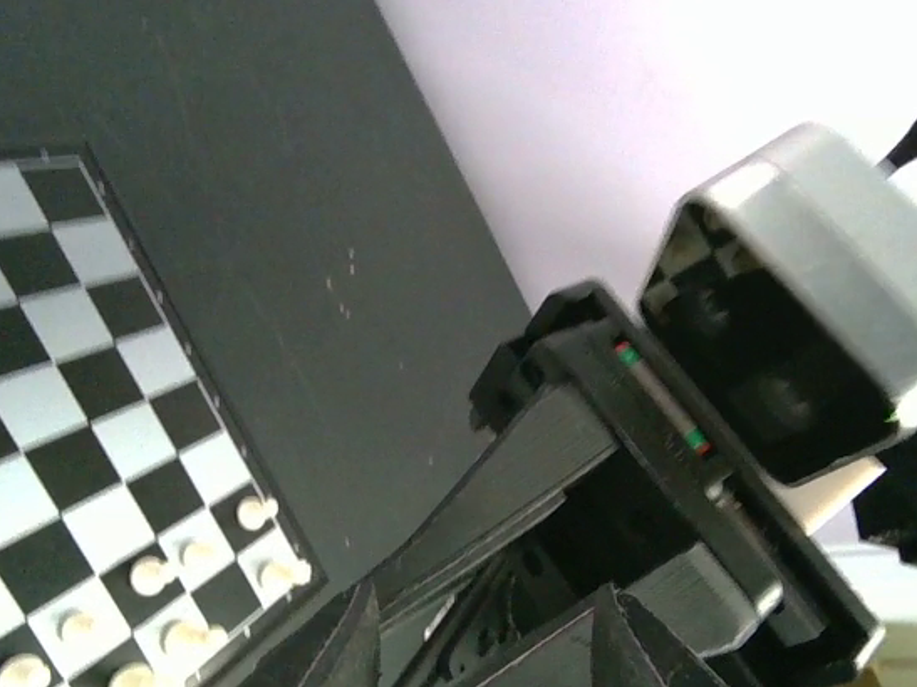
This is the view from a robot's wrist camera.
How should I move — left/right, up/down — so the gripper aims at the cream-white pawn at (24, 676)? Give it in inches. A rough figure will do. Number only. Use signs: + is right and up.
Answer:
[-7, -6]
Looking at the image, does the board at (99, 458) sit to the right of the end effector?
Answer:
no
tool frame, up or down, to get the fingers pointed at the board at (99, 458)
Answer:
down
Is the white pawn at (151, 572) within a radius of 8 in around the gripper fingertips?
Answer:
no
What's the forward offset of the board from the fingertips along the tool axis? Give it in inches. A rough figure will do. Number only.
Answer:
8
